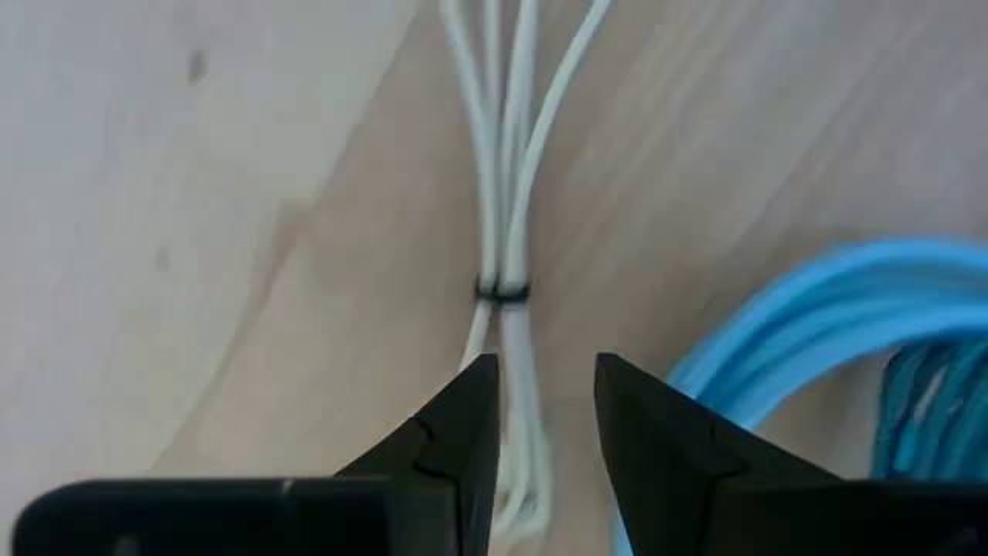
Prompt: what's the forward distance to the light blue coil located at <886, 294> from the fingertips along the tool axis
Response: 10 mm.

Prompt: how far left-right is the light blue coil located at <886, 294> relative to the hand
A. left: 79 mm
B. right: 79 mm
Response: B.

